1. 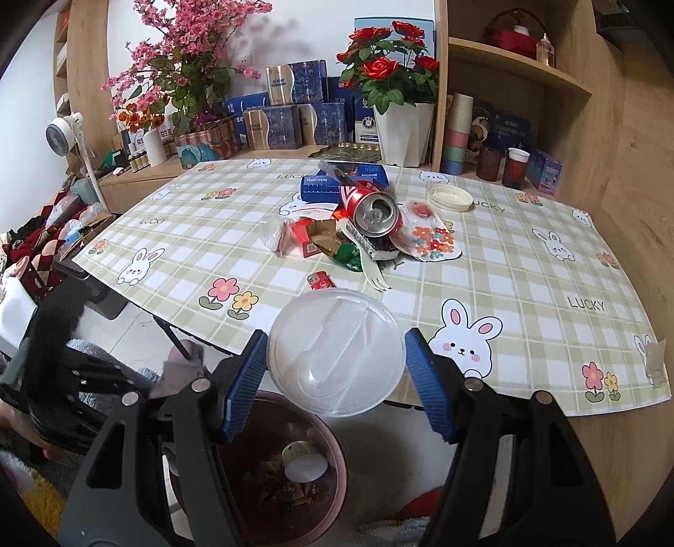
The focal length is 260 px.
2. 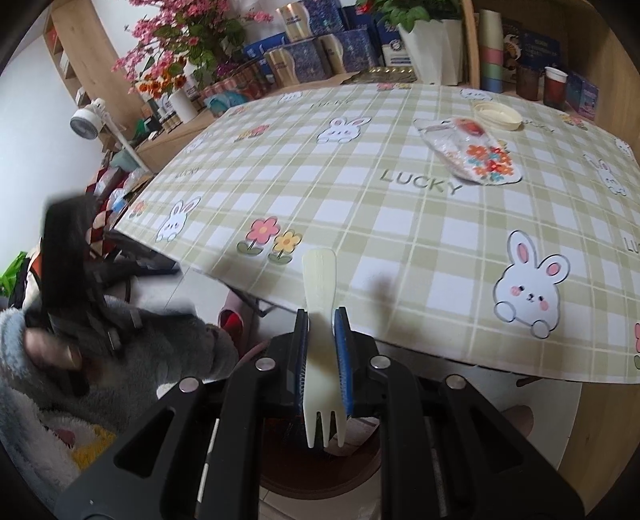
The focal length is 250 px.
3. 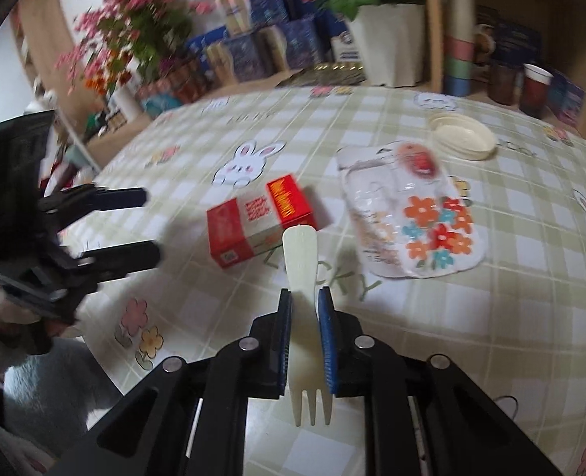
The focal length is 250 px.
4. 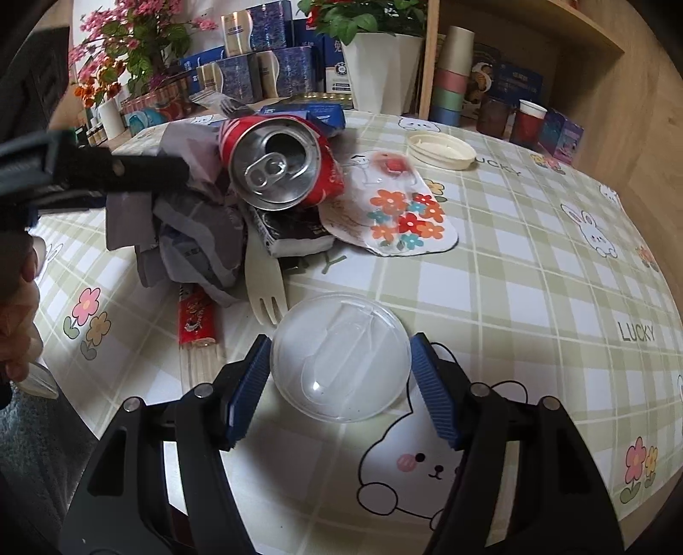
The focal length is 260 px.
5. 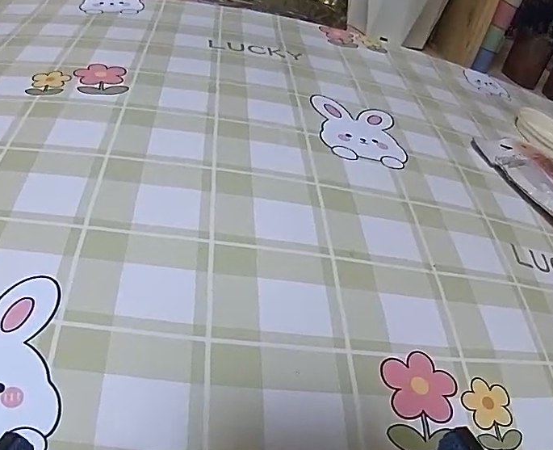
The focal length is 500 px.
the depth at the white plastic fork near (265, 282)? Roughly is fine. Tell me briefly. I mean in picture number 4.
Approximately 150 millimetres.
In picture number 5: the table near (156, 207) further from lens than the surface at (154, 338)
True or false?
true
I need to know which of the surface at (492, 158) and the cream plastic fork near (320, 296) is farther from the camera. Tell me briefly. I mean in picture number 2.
the surface at (492, 158)
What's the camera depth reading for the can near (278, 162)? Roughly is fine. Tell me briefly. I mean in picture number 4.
133 millimetres.
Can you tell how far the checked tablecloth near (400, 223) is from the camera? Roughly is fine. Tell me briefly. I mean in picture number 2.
Somewhere near 225 millimetres.
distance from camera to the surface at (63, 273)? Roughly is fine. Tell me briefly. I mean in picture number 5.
About 217 millimetres from the camera.
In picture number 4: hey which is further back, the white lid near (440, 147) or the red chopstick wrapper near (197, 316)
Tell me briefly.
Farther: the white lid
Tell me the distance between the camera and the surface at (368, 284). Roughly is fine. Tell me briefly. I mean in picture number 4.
The depth is 162 millimetres.
